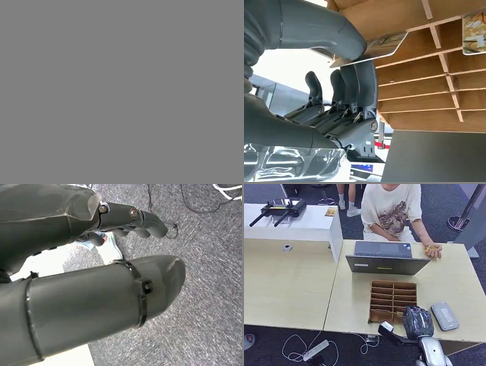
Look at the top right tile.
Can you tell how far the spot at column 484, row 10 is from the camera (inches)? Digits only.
3.8
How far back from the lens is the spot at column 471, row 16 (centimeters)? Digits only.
10.0
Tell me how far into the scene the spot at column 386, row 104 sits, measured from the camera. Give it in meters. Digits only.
0.224
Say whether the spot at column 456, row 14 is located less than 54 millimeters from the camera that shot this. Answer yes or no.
No.
